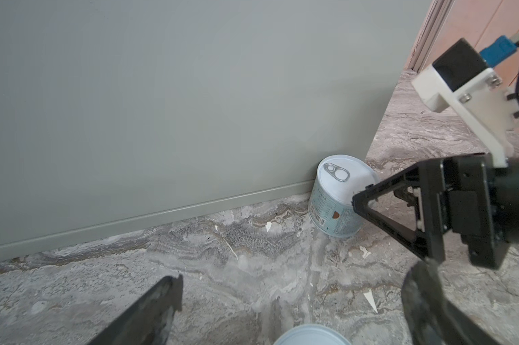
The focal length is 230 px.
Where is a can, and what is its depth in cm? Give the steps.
Pixel: (343, 177)
Endpoints: (326, 233), (354, 157)
Size in the image = √((354 − 326)² + (233 − 157)²) = 81 px
Actual size ≈ 9.5 cm
Distance from the camera = focal length × actual size / size in the image = 230 × 9.5 / 81 = 27.0 cm
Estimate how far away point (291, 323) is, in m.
0.213
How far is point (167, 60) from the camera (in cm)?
16.4
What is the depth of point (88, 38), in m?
0.141
